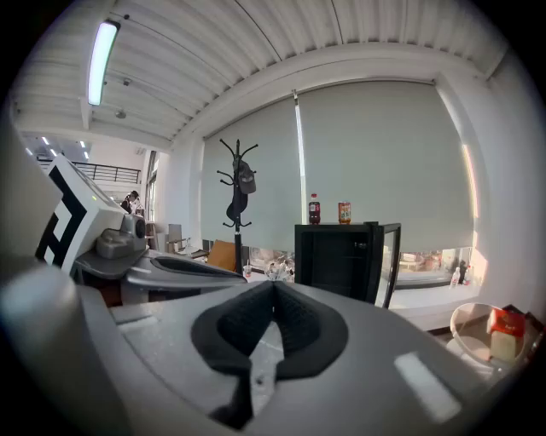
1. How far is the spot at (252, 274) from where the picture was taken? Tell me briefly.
Somewhere near 1.48 m.
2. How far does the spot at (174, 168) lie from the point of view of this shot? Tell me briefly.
2.25 m, roughly.
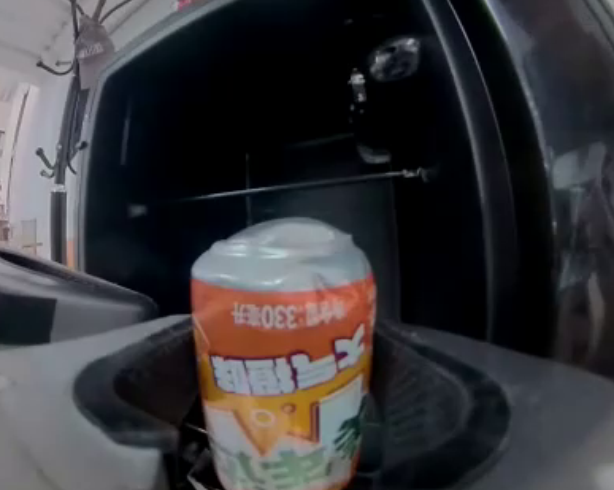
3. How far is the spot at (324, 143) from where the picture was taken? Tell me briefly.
Somewhere near 0.42 m.
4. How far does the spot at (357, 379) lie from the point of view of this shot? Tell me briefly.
0.07 m, roughly.
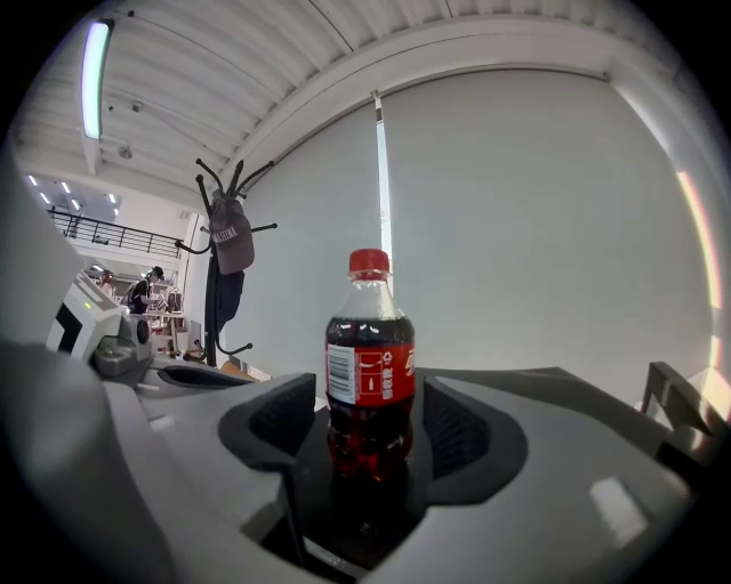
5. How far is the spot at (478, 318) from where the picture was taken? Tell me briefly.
Somewhere near 0.48 m.
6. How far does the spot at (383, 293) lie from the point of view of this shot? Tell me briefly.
0.11 m, roughly.
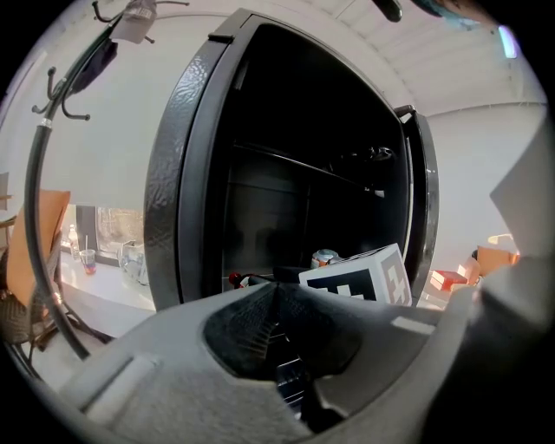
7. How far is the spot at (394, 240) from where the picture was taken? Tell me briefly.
Somewhere near 0.22 m.
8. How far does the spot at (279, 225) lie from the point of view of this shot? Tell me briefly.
0.43 m, roughly.
